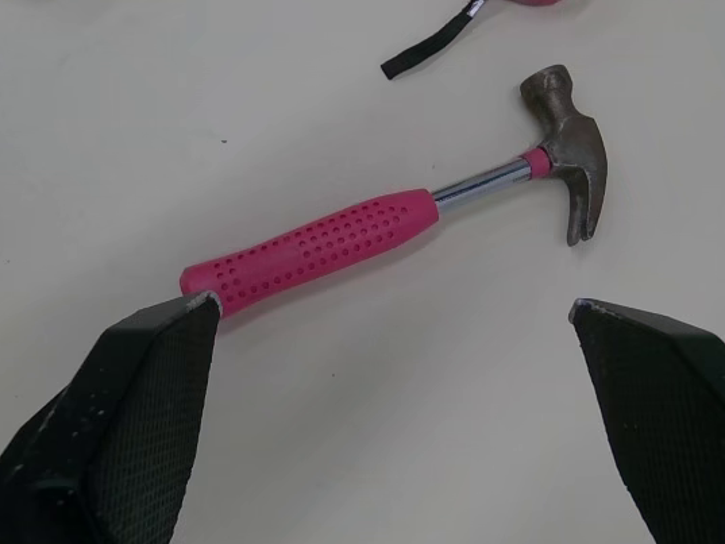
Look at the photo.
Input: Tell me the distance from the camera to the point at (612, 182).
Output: Looks like 22.7 centimeters.
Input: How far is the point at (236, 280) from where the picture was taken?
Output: Around 19.2 centimeters.
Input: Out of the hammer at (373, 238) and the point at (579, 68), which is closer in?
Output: The hammer at (373, 238), I think.
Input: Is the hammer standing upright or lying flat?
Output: Lying flat
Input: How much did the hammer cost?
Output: I can't tell the hammer's price from the photo.
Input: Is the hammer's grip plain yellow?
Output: No, the grip is pink.
